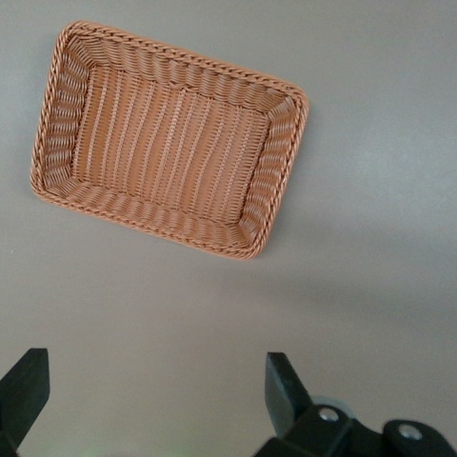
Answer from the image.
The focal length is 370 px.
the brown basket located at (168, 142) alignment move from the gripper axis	1cm to the left / 16cm up.
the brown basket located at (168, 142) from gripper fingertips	43cm.
